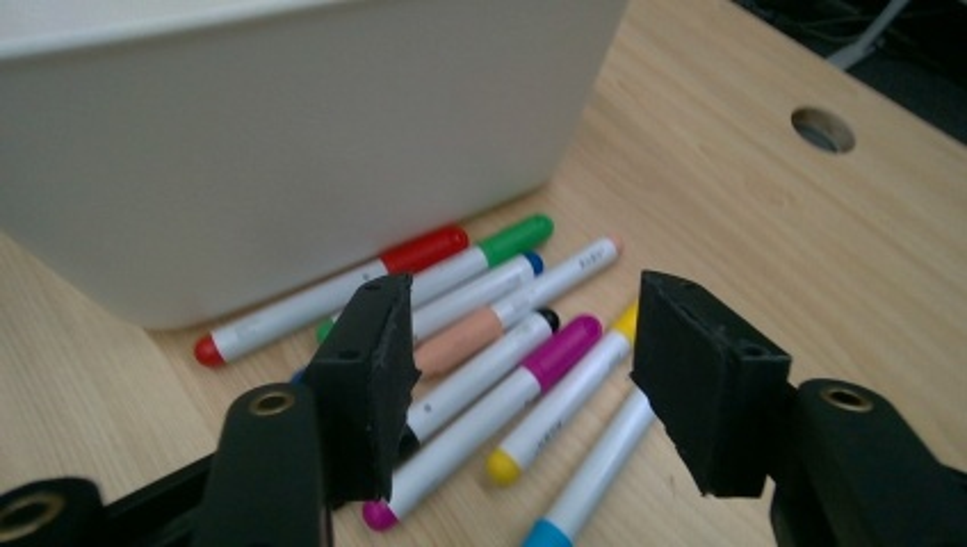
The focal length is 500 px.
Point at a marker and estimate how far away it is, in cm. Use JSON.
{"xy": [418, 477], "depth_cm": 19.4}
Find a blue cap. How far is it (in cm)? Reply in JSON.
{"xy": [532, 256], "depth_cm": 25.6}
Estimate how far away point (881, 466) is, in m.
0.05
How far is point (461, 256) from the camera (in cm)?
24.8
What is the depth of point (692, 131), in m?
0.34
